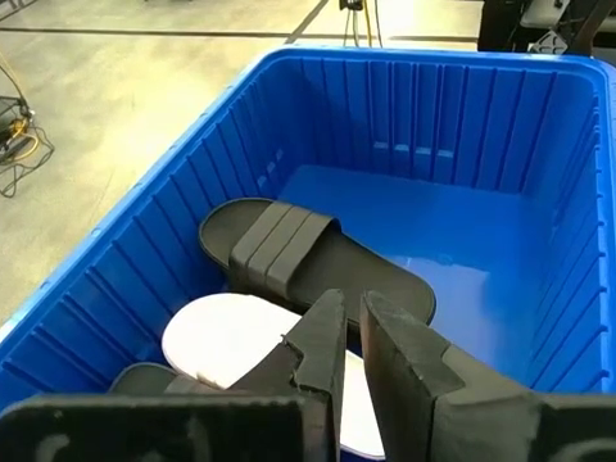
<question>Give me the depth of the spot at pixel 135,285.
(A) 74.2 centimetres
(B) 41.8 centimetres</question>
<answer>B</answer>
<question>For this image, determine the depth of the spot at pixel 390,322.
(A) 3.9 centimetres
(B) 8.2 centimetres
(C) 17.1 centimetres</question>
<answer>B</answer>
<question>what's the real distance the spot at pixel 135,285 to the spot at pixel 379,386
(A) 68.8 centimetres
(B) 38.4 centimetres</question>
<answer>B</answer>
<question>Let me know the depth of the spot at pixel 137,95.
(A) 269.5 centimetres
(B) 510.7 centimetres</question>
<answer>A</answer>
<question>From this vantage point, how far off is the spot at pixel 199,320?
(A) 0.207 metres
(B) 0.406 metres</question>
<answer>B</answer>
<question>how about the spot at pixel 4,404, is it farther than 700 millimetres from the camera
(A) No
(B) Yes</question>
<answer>A</answer>
